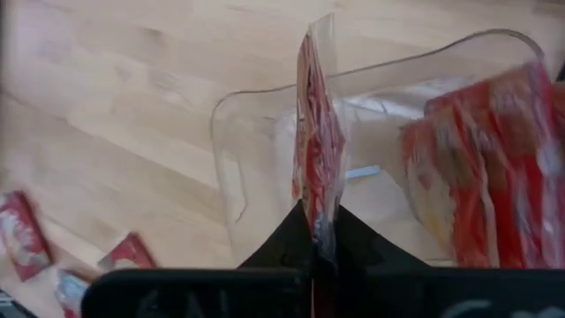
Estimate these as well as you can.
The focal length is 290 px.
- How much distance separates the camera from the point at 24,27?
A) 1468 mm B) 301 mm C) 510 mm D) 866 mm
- C) 510 mm
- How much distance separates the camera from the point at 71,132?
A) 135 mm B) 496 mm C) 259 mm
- B) 496 mm
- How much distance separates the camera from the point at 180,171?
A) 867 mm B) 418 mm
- B) 418 mm
